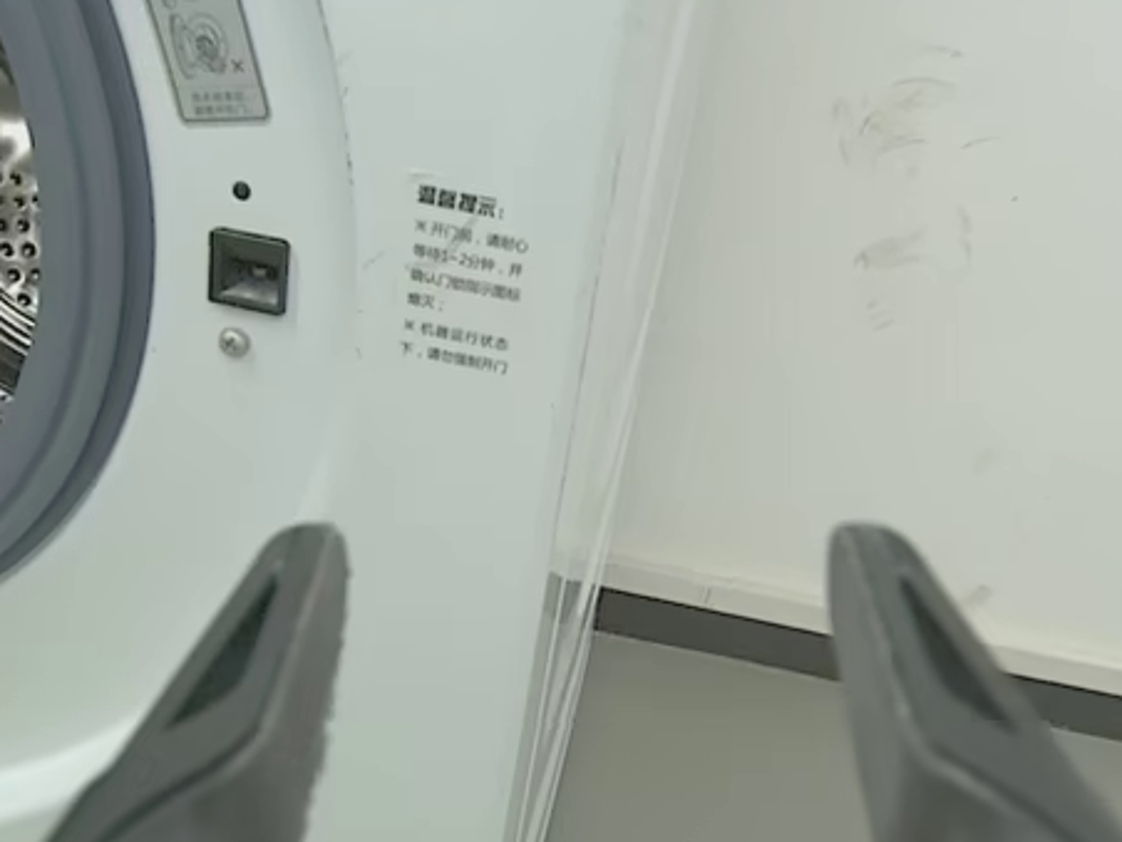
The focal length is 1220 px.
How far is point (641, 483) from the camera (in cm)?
100.7
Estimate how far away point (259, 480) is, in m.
0.373
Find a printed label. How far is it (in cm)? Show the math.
Location: (467, 252)
Edge pixels: (452, 369), (478, 192)
Size in the image = sqrt((478 - 452)^2 + (369 - 192)^2) = 179 px
Physical size: about 4.7 cm
Distance from the camera = focal length * physical size / size in the image = 1220 * 4.7 / 179 = 32.0 cm
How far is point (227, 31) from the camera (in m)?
0.317
